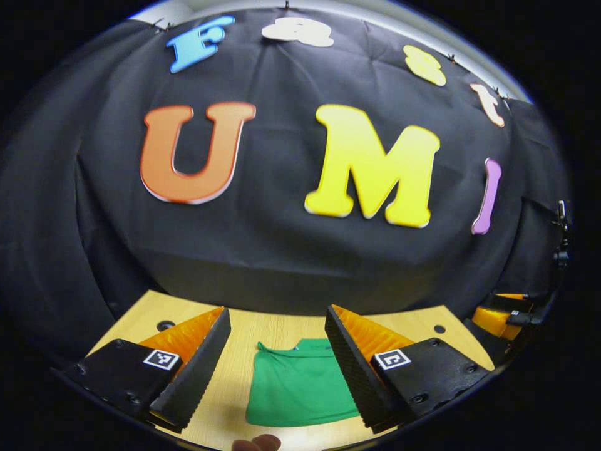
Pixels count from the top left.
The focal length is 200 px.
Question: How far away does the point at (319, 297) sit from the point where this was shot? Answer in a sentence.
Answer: I'd estimate 49.4 cm.

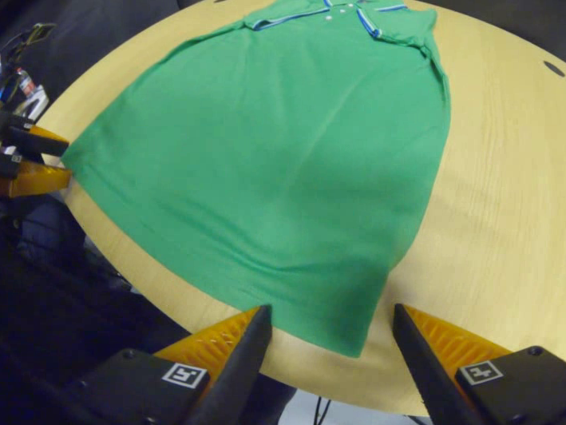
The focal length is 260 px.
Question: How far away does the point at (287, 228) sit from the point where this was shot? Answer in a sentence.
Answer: I'd estimate 16.2 cm.

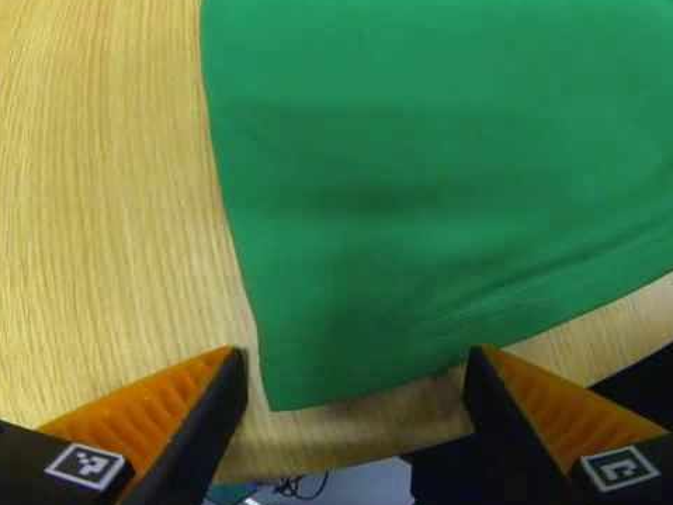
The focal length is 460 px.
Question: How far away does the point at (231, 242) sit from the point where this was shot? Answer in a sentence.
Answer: I'd estimate 15.4 cm.

